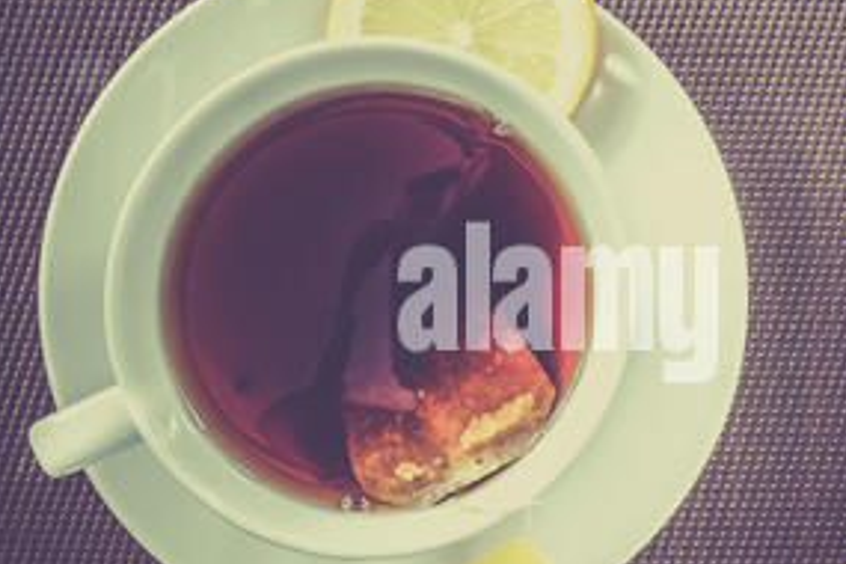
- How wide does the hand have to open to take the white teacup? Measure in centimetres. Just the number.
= 9.6
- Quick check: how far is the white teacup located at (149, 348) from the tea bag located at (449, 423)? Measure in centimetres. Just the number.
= 6.7
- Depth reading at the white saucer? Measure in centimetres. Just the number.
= 33.8
